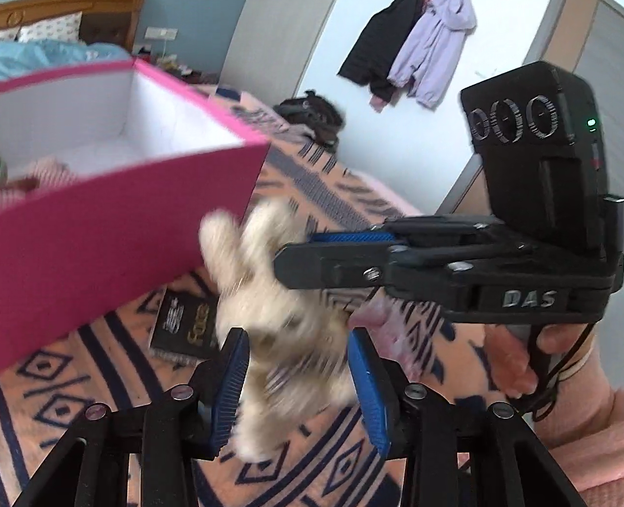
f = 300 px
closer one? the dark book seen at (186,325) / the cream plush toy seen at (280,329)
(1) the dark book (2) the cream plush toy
(2) the cream plush toy
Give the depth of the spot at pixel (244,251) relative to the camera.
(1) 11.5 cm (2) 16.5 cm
(1) 11.5 cm
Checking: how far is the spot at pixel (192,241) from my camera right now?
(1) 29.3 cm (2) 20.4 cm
(2) 20.4 cm
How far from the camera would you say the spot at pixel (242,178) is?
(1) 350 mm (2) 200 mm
(2) 200 mm
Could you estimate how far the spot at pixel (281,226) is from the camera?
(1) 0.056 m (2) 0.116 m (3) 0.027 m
(2) 0.116 m
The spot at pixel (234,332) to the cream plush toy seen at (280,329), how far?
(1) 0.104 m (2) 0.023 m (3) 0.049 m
(2) 0.023 m
